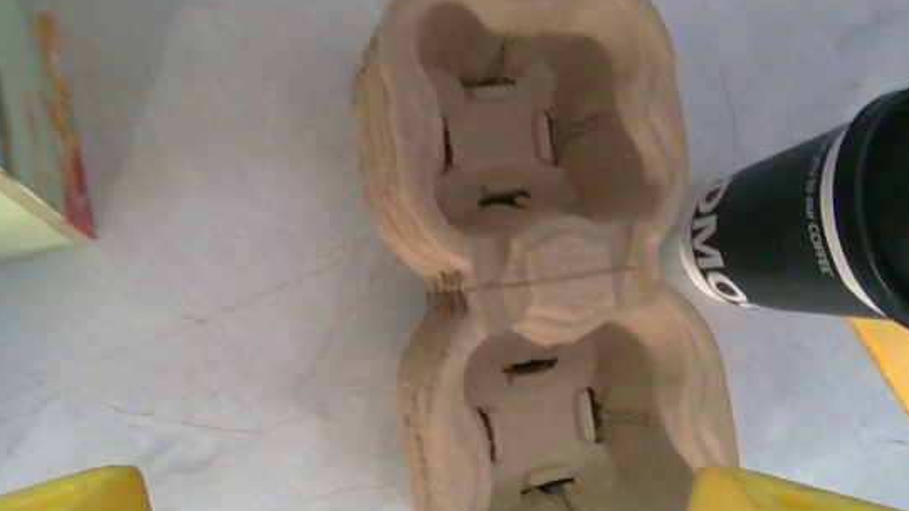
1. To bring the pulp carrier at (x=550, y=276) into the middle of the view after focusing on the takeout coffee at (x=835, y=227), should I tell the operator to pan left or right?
left
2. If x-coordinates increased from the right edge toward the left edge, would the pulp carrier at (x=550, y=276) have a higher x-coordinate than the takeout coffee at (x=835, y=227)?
yes
